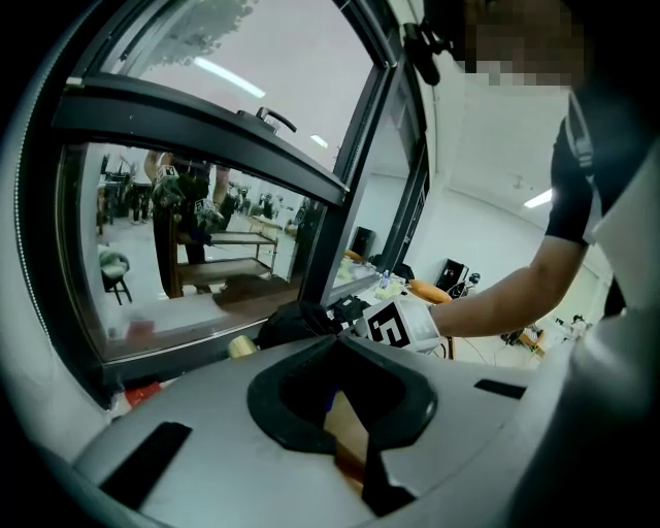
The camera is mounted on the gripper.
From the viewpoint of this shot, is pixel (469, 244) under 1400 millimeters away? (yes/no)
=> No.
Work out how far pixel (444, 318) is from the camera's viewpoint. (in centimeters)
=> I'd estimate 19.8 centimeters.
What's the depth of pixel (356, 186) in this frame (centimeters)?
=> Around 61.6 centimeters.
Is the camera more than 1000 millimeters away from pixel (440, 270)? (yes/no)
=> Yes.
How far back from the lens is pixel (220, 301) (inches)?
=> 21.1 inches.
